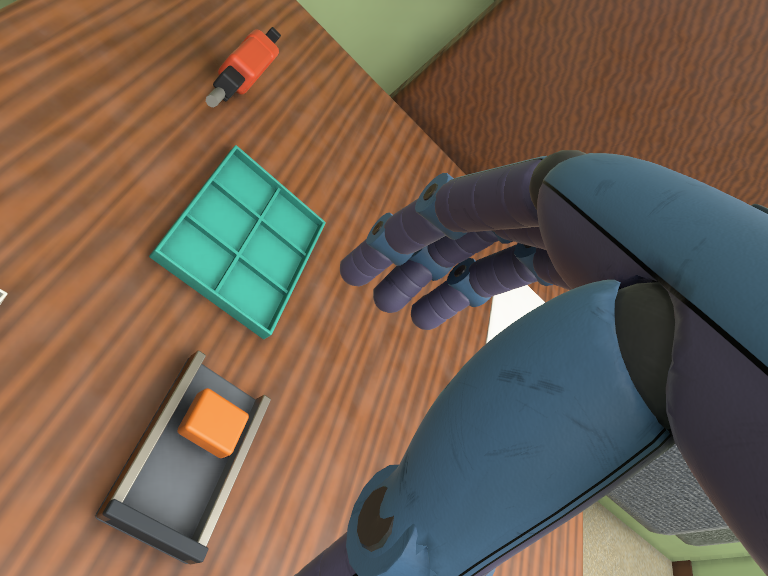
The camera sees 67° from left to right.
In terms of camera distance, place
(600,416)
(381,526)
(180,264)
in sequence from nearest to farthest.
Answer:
(600,416) < (381,526) < (180,264)

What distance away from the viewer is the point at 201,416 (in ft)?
2.038

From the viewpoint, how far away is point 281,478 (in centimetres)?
70.7

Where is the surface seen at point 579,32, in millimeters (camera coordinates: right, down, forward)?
(378, -493, 1112)

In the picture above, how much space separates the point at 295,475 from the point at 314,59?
2.573 feet

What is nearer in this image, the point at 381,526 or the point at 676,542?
the point at 381,526

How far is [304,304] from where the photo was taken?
0.846 meters

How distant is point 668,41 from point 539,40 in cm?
23.6

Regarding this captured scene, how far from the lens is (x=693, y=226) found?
0.086 m

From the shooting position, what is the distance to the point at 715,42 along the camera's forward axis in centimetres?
106.9

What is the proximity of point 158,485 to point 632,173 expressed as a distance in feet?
2.013

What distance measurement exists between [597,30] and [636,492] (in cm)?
161.5

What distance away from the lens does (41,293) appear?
602 mm

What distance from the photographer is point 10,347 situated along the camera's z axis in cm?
56.3

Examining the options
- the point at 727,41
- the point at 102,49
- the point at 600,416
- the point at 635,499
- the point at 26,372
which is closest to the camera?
the point at 600,416

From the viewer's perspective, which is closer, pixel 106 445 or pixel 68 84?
pixel 106 445

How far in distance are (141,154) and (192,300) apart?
209mm

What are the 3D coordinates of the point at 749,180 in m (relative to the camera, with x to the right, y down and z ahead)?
(0.788, -0.232, 1.241)

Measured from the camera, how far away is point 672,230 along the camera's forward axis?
0.088m

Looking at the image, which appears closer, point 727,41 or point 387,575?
point 387,575

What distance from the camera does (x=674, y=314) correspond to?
8.0 cm

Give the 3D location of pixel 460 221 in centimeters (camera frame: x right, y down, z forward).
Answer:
(2.3, -2.0, 17.0)

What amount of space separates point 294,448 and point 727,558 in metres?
2.862
